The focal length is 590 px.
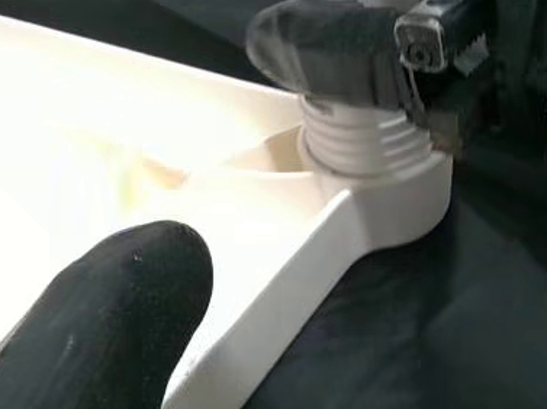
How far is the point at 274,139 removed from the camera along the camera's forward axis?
208mm

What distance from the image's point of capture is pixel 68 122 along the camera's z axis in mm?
260

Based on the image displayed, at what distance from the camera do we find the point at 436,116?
0.128 m

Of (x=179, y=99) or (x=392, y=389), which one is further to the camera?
(x=179, y=99)

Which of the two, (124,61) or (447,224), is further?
(124,61)

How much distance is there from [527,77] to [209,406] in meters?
0.104

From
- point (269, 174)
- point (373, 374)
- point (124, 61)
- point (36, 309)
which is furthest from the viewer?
point (124, 61)

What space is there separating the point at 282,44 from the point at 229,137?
0.243 feet

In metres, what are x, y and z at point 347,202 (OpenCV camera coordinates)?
(0.022, -0.001, 0.171)

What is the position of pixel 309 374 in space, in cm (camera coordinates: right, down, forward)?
(1.0, 4.5, 15.7)

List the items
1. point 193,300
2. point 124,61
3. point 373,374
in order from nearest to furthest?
point 193,300 < point 373,374 < point 124,61

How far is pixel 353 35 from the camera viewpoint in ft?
0.455

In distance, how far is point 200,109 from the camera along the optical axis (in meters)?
0.240

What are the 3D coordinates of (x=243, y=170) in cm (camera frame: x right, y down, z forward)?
(-1.0, -1.2, 21.5)

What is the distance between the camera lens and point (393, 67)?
13.2cm

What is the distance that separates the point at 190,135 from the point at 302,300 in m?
0.096

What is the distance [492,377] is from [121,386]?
106mm

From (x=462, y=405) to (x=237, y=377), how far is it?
5.6 cm

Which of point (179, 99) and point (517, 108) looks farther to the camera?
point (179, 99)

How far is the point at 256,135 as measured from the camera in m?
0.223

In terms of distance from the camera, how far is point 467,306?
160 millimetres

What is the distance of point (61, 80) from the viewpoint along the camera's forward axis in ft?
0.912

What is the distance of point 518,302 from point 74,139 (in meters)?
0.185
